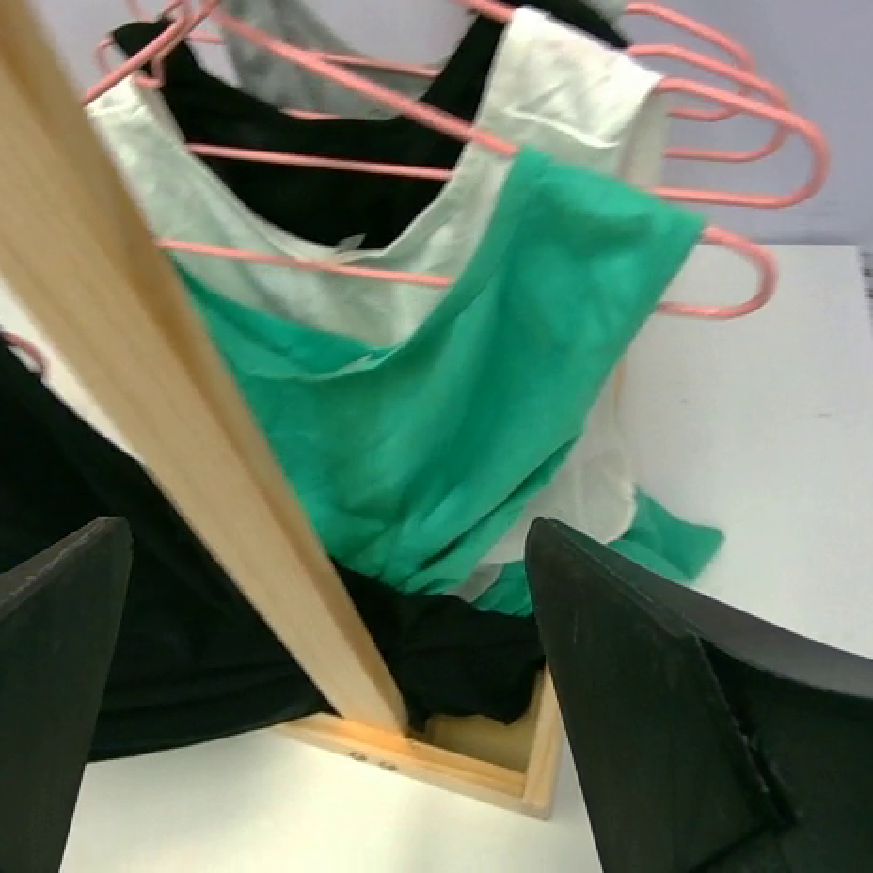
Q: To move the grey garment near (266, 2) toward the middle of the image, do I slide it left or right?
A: right
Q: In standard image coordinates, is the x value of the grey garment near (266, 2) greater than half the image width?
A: no
